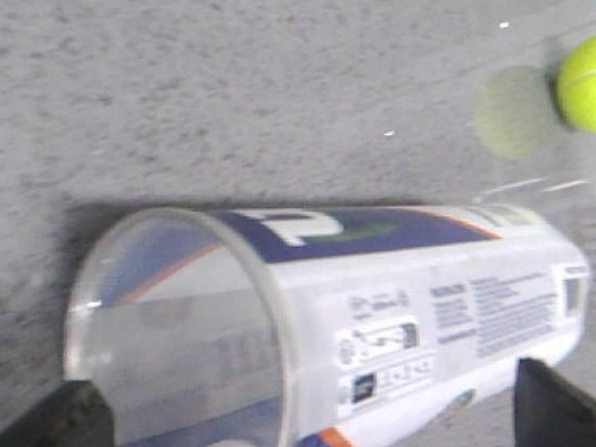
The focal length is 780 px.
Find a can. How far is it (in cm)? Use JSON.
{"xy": [342, 326], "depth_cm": 17.4}
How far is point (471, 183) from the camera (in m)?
0.391
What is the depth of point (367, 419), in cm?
18.3
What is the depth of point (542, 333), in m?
0.259
